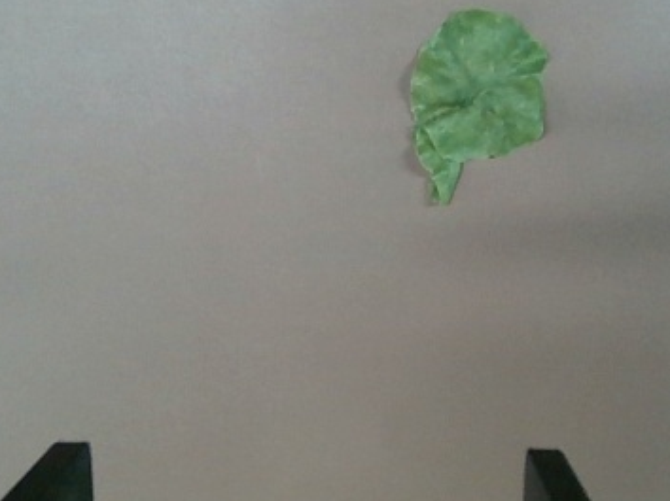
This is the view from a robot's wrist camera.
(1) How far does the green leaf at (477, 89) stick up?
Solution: 16 mm
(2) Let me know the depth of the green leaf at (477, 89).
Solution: 549 mm
